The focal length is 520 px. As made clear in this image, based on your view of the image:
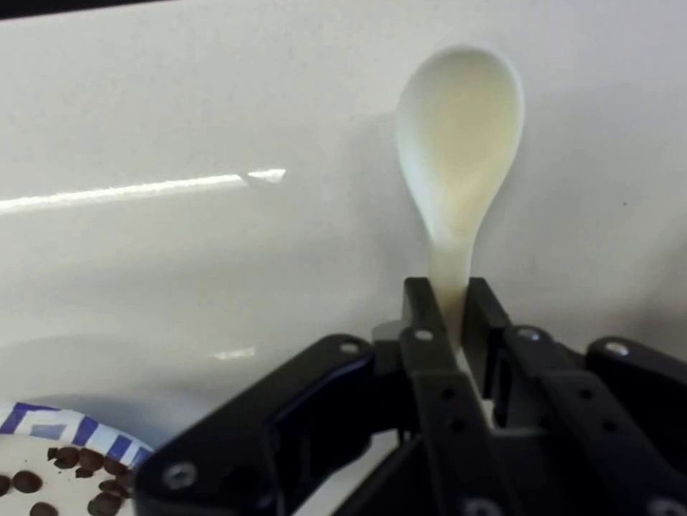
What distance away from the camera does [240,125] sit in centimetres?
16.9

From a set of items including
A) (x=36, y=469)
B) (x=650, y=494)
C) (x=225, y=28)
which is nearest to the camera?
(x=650, y=494)

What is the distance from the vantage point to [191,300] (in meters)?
0.19

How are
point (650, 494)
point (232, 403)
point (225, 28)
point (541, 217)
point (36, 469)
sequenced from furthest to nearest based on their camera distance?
point (36, 469) > point (541, 217) > point (225, 28) > point (232, 403) > point (650, 494)

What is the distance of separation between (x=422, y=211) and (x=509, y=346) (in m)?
0.05

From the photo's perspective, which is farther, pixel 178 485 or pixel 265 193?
pixel 265 193

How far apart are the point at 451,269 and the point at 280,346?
0.234 feet

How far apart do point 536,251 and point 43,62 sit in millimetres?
172

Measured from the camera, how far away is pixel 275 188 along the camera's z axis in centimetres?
17.6

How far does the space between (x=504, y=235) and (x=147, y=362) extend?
0.14 m

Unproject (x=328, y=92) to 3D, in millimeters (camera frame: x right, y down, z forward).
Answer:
(-5, -53, 167)

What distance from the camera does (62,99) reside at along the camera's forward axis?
0.17m

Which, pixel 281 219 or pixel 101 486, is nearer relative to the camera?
pixel 281 219

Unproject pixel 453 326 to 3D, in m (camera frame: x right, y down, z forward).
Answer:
(0.035, 0.022, 0.166)

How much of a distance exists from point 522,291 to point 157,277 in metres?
0.13

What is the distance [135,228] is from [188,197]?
0.071ft

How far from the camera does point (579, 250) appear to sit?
0.611 feet

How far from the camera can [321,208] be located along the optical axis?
7.02 inches

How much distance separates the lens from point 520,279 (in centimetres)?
18.8

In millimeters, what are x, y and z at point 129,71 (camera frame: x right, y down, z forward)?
(-66, -58, 164)

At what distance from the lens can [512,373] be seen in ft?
0.39

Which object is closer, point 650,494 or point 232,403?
point 650,494

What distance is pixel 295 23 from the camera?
0.528 feet
